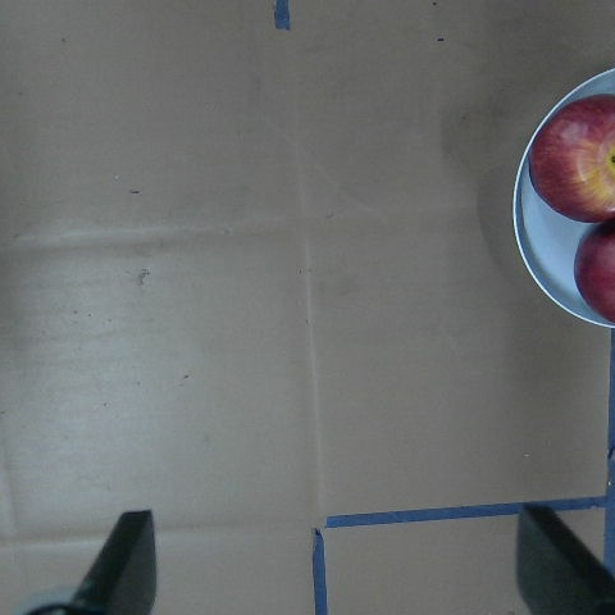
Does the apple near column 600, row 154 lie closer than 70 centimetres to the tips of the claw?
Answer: yes
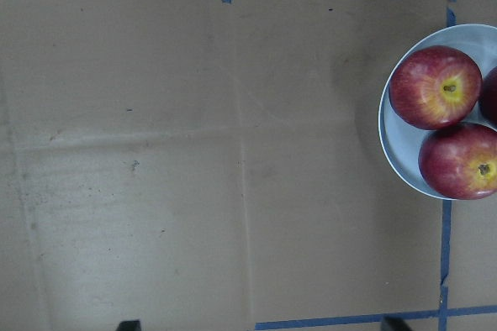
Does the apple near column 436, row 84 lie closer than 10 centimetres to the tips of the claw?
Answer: no
